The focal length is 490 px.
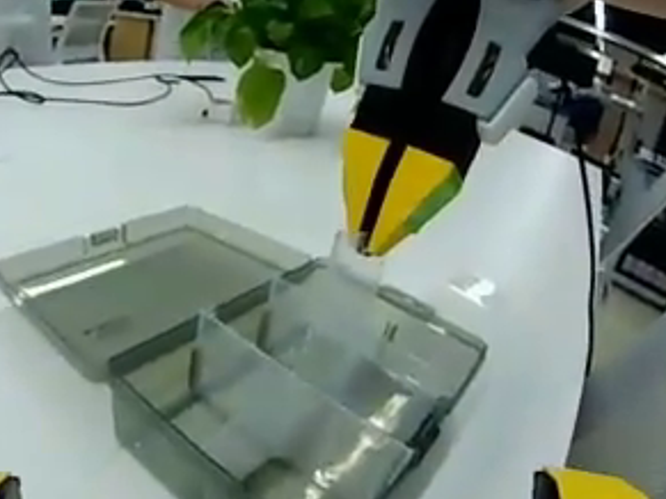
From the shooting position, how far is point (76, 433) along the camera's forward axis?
18.5cm

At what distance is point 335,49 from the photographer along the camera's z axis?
2.161 feet

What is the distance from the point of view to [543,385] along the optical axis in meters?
0.316

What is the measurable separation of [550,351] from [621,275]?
2.902m

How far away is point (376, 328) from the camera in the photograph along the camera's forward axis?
0.284 metres

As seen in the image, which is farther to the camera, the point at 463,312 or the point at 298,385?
the point at 463,312

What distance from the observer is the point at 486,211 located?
2.126ft

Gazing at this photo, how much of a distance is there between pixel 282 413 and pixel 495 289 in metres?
0.292

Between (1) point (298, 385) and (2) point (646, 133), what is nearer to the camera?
(1) point (298, 385)

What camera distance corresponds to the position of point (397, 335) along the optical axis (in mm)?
279

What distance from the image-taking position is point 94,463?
0.573ft

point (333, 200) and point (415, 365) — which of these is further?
point (333, 200)

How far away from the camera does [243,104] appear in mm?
657

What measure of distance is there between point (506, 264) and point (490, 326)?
14.8cm

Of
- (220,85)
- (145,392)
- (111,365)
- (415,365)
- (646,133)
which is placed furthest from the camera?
(646,133)

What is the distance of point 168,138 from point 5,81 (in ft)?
1.510

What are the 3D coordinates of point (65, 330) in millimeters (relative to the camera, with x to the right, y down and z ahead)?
(-126, 38, 202)

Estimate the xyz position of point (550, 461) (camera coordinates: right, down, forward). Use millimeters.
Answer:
(133, 123, 248)

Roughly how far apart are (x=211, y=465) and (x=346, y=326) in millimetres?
159

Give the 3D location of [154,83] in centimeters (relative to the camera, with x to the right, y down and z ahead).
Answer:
(-36.1, -34.9, 91.3)

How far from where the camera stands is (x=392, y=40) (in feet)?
0.644

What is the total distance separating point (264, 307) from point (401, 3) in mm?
171

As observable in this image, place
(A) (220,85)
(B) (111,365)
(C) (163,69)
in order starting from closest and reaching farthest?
(B) (111,365) < (A) (220,85) < (C) (163,69)
